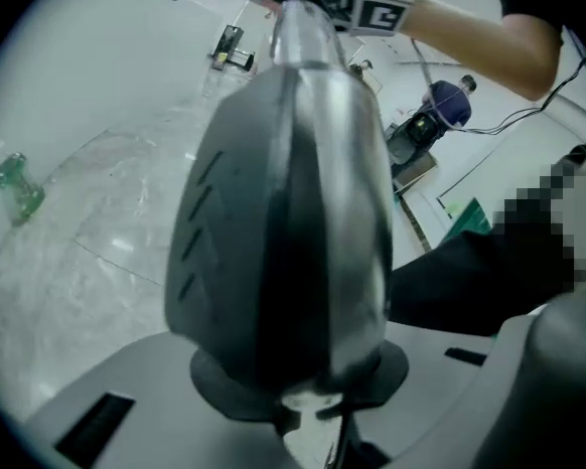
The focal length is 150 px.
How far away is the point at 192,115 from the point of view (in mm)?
595

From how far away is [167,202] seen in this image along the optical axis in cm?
33.7

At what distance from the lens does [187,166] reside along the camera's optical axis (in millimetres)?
428

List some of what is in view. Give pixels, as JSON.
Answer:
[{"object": "wand", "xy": [299, 210]}]

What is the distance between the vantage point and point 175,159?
0.41 meters

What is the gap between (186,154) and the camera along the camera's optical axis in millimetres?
451

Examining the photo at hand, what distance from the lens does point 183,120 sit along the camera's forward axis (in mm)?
538

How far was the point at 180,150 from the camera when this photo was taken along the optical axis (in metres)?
0.44

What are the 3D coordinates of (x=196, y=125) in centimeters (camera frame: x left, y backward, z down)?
(46.2, -56.6, -52.1)

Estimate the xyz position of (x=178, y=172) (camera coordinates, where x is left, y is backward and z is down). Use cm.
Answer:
(36.2, -39.9, -19.5)

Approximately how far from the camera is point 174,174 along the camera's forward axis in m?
0.39
